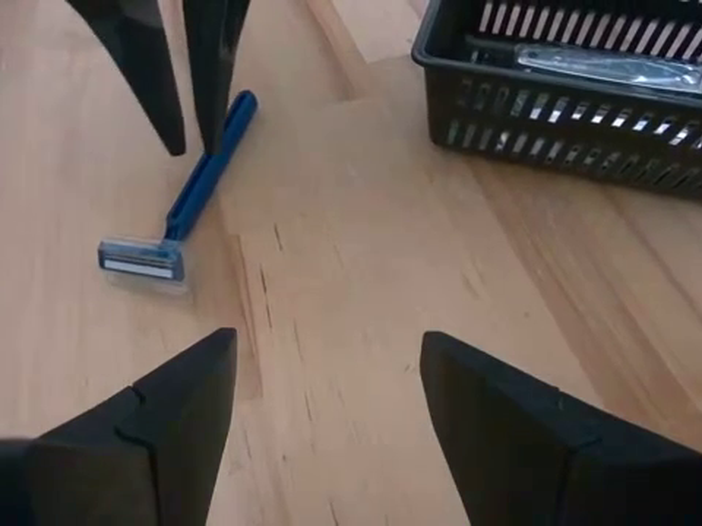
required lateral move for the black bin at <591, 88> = right
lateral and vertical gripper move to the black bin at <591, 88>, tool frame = right by 3.6 inches, up by 2.2 inches
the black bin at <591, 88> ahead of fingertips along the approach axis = 3.1 inches
